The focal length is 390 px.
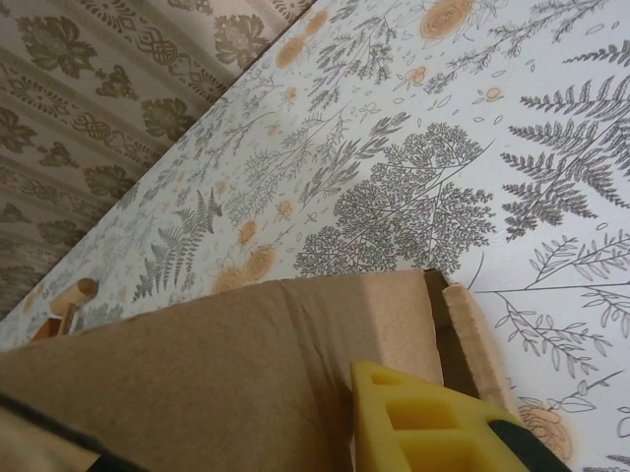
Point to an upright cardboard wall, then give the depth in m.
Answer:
[247, 365], 0.076 m

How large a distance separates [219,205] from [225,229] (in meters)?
0.037

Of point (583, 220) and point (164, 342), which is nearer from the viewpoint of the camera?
point (164, 342)

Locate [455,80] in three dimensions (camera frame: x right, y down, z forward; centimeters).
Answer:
(9.5, -10.7, 26.3)

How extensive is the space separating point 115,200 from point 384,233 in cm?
49.0

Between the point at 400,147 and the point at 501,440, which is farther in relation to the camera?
the point at 400,147

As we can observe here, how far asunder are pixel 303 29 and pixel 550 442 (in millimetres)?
420

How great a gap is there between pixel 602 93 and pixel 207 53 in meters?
0.404

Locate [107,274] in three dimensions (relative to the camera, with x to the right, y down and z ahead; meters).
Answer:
(-0.274, 0.051, 0.498)

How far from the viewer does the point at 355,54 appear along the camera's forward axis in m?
0.342

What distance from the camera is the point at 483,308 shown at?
0.198 metres

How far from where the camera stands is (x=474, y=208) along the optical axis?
0.221m

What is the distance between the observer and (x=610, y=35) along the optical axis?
0.683ft

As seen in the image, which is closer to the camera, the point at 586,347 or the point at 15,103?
the point at 586,347

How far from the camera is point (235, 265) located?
0.339 meters

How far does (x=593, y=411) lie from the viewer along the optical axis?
0.157 meters

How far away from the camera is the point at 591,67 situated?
20.9 cm

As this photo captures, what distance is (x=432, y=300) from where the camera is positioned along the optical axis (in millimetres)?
188
